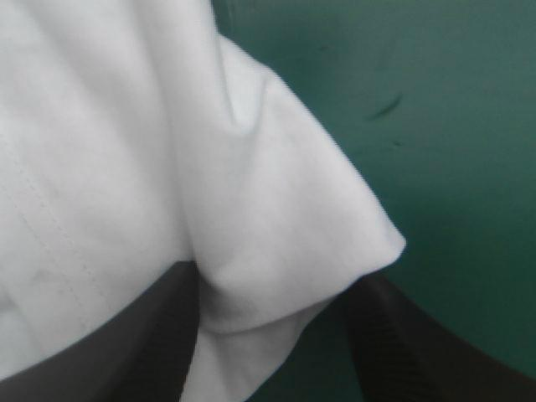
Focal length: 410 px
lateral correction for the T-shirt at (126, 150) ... left
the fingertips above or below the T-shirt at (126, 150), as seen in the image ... below
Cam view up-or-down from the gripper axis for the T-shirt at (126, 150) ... up
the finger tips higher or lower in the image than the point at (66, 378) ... higher
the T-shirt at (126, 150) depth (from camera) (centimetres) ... 10.7
